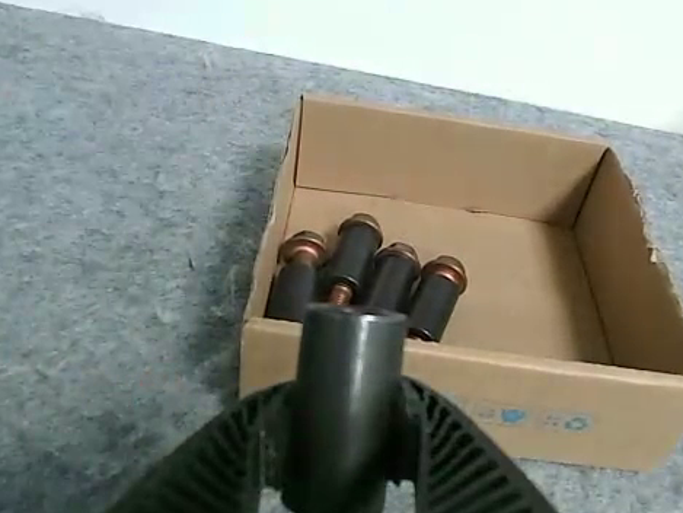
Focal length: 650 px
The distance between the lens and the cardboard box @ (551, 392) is 20.3 cm.
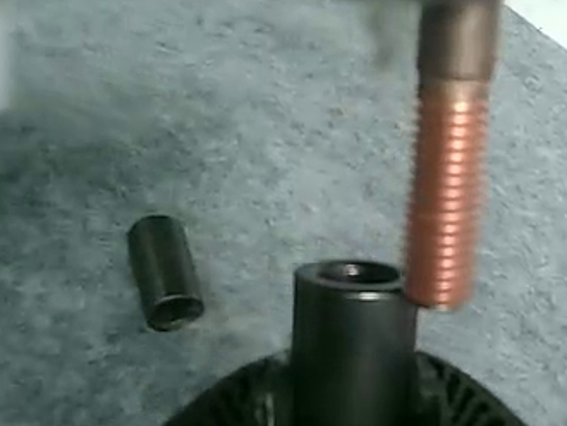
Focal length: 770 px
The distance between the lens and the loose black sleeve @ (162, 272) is 24.0 cm.
